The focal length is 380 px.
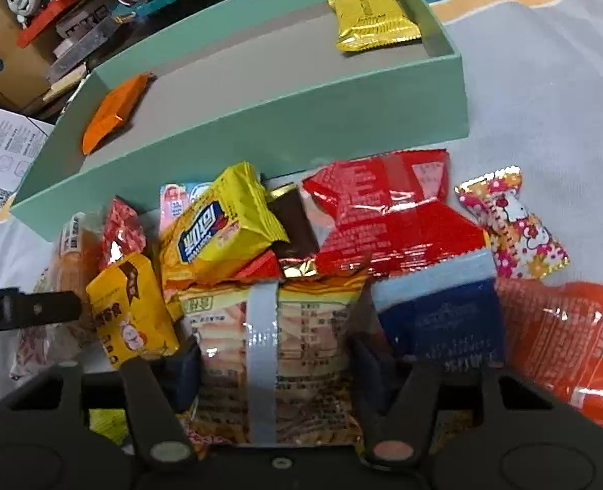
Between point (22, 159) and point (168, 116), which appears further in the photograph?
point (22, 159)

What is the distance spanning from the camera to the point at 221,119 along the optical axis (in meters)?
0.21

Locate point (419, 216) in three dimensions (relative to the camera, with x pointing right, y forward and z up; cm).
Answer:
(5.2, 16.0, 1.2)

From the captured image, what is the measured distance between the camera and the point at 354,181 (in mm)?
175

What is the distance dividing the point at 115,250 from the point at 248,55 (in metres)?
0.26

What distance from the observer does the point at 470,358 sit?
0.425 feet

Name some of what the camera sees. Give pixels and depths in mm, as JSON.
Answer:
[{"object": "orange packet", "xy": [115, 114], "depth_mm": 361}, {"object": "yellow biscuit pack", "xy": [214, 229], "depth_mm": 197}, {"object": "green box", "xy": [245, 127], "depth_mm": 212}, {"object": "Hello Kitty candy", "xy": [512, 229], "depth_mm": 159}, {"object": "blue pack", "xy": [440, 314], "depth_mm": 140}, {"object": "yellow packet", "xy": [376, 19], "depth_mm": 275}]

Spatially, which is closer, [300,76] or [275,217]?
[275,217]

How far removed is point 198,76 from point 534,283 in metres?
0.38

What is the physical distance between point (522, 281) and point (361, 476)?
12.5 centimetres

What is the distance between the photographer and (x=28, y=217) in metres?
0.29

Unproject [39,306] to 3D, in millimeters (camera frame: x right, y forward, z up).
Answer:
(-141, 167, -33)

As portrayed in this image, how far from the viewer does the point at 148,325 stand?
0.644 ft

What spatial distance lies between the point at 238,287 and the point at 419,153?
0.395 ft

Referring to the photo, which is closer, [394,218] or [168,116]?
[394,218]

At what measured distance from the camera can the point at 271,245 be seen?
204mm

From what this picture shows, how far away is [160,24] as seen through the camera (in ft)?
1.87

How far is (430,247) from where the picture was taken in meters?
0.16
